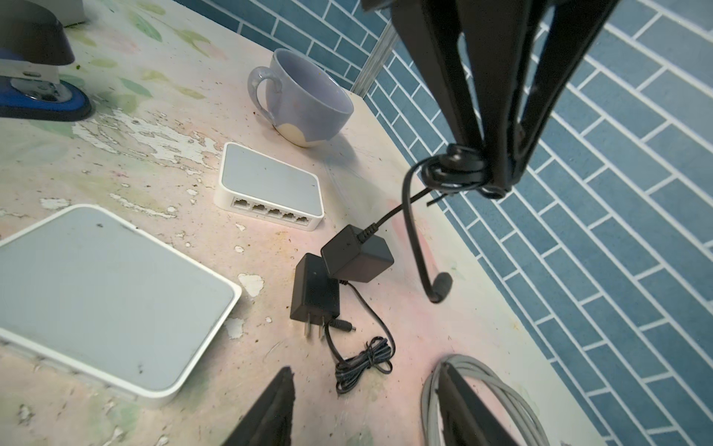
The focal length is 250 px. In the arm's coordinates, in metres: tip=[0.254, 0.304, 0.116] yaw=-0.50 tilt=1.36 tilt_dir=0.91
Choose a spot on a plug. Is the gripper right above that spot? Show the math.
Plug: at (365, 262)
Spot straight below the gripper: (259, 437)
Error right in the image ≈ 0.028 m
Error up in the image ≈ 0.091 m
Image right, in the arm's axes = (cos(yaw), sin(yaw)) = (cos(-0.50), sin(-0.50)) = (0.878, -0.479)
Image up, in the arm's axes = (-sin(yaw), cos(yaw)) = (0.479, 0.878)
Move = error right × image right + error up × image up = 0.028 × (0.878, -0.479) + 0.091 × (0.479, 0.878) = (0.068, 0.066) m
New position = tip + move = (0.254, 0.304) + (0.068, 0.066) = (0.322, 0.370) m
Length of the move = √(0.068² + 0.066²) = 0.095 m
Lined up (within 0.02 m)? 0.095 ≥ 0.02, so no
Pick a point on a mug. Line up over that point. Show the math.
Mug: at (310, 107)
Spot straight below the gripper: (259, 437)
Error right in the image ≈ -0.050 m, after correcting for the viewing angle (in raw pixels, the point is right of the landing spot)
Error up in the image ≈ 0.291 m
Image right, in the arm's axes = (cos(yaw), sin(yaw)) = (cos(-0.50), sin(-0.50)) = (0.878, -0.479)
Image up, in the arm's axes = (-sin(yaw), cos(yaw)) = (0.479, 0.878)
Move = error right × image right + error up × image up = -0.050 × (0.878, -0.479) + 0.291 × (0.479, 0.878) = (0.095, 0.279) m
New position = tip + move = (0.254, 0.304) + (0.095, 0.279) = (0.349, 0.583) m
Length of the move = √(0.095² + 0.279²) = 0.295 m
Already lined up (within 0.02 m)? 0.295 ≥ 0.02, so no
